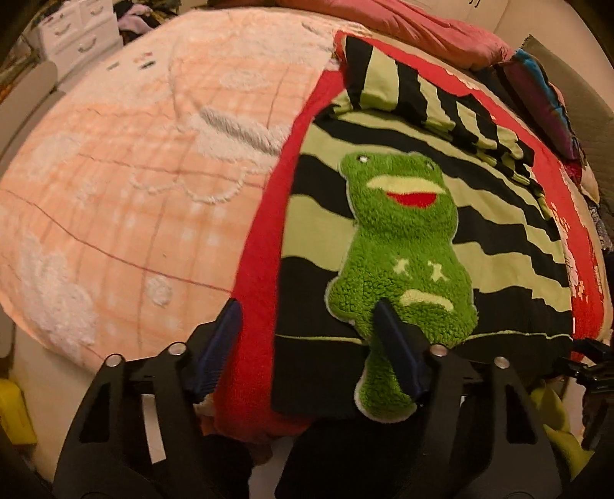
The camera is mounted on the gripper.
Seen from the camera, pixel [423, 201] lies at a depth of 0.167 m.
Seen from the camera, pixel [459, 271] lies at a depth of 0.140 m.
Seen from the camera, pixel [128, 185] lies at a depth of 0.154 m.
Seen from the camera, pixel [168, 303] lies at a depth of 0.128 m.
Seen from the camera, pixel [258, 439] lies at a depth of 0.100 m.
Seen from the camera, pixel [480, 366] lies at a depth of 0.064 m.
